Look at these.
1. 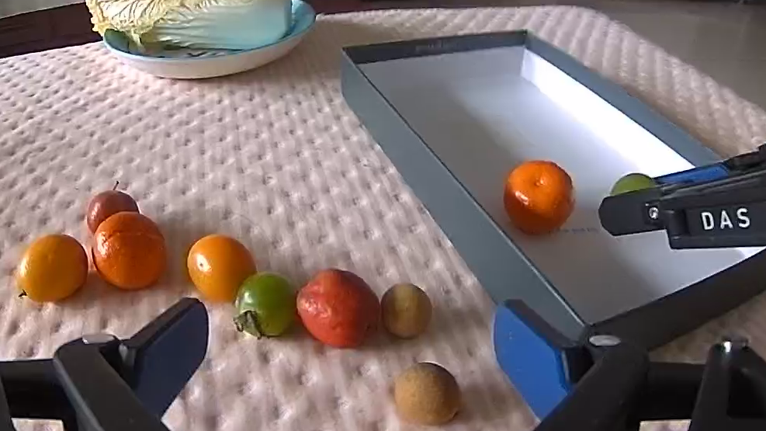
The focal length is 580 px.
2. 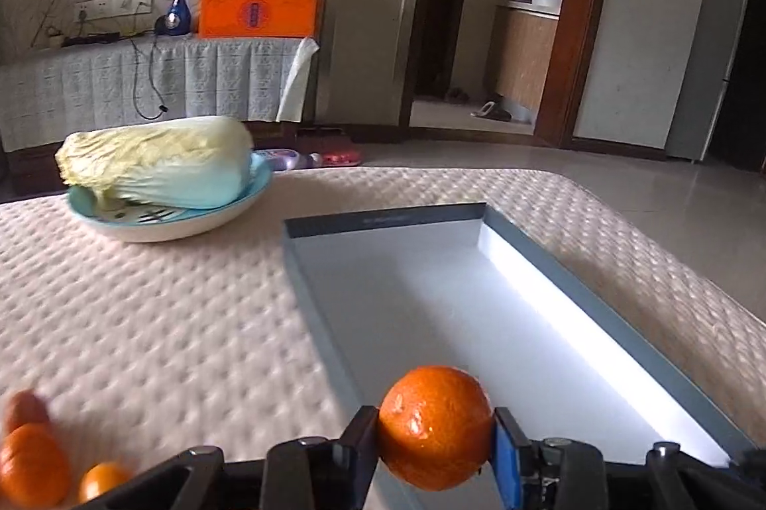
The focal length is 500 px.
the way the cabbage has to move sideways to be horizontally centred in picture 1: right.
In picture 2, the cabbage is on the left.
